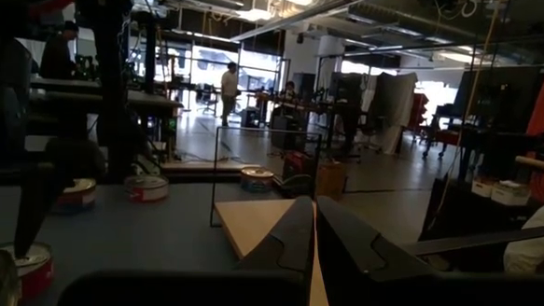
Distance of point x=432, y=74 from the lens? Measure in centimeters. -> 407.6 centimeters
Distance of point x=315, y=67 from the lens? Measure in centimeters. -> 425.0 centimeters
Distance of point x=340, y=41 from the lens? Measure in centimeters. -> 426.1 centimeters
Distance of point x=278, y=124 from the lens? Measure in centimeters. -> 405.7 centimeters
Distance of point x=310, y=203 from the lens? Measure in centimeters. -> 9.8 centimeters
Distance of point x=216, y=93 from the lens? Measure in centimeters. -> 407.1 centimeters
